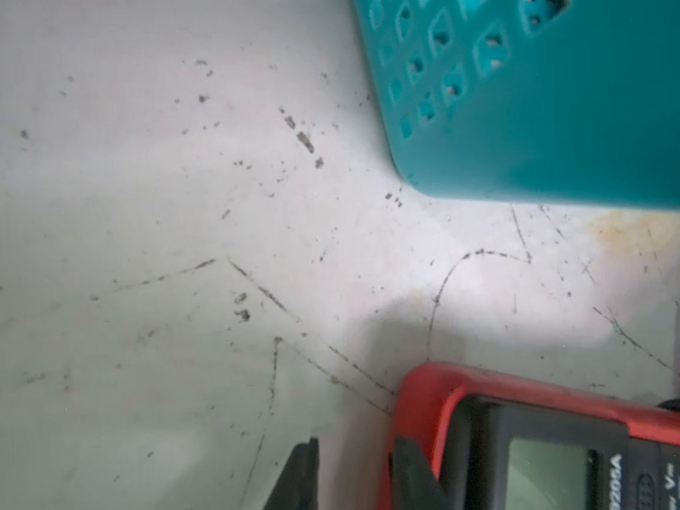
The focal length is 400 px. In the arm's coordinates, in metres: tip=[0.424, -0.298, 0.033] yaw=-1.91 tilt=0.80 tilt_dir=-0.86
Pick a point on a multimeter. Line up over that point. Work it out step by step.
Multimeter: pixel (603, 497)
Spot straight below the gripper: (328, 446)
Gap right in the picture ≈ 0.068 m
Gap up in the picture ≈ -0.012 m
Picture right, in the arm's axes = (cos(yaw), sin(yaw)) = (cos(-1.91), sin(-1.91)) = (-0.333, -0.943)
Picture up, in the arm's axes = (-sin(yaw), cos(yaw)) = (0.943, -0.333)
Move = gap right × picture right + gap up × picture up = 0.068 × (-0.333, -0.943) + (-0.012) × (0.943, -0.333) = (-0.034, -0.060) m
New position = tip + move = (0.424, -0.298) + (-0.034, -0.060) = (0.390, -0.358) m
Length of the move = √((-0.034)² + (-0.060)²) = 0.069 m
Already lined up (within 0.02 m)? 0.069 ≥ 0.02, so no
